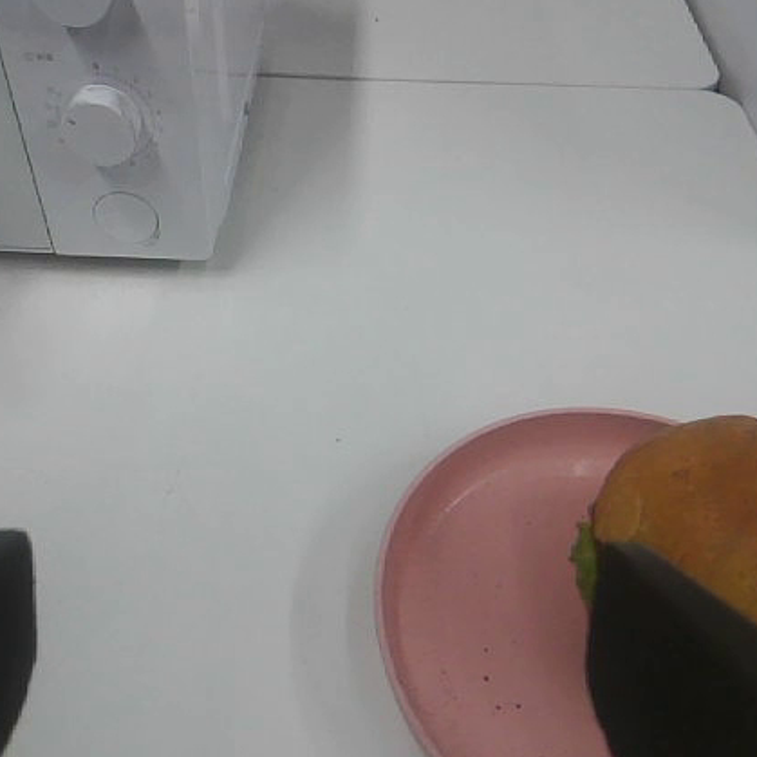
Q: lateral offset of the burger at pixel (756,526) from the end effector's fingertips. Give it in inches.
right: 5.6
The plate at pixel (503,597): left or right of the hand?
right
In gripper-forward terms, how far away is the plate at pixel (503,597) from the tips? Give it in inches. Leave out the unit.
8.6
